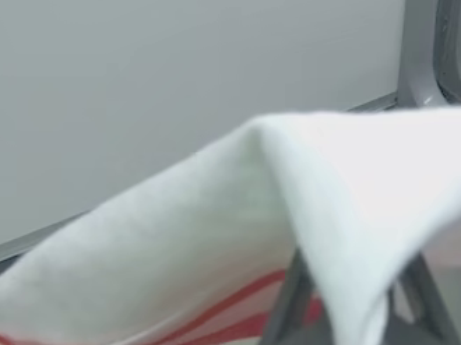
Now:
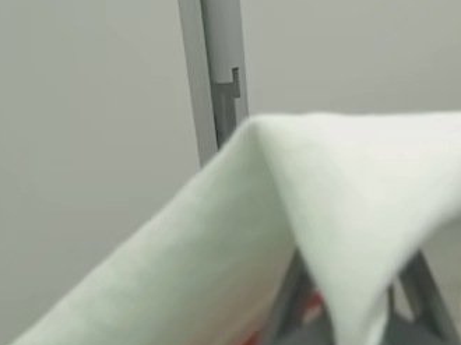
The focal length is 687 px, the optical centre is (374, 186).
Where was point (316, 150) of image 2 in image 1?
moved
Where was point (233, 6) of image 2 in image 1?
out of view
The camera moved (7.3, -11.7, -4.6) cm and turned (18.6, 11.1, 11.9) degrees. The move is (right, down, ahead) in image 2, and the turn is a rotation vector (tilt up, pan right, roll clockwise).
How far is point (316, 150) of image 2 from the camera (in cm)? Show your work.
In image 1: it moved, so can't triangulate
Depth ≈ 8.8 cm
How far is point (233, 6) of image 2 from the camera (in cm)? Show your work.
In image 1: out of view, so can't triangulate
Depth ≈ 73.2 cm
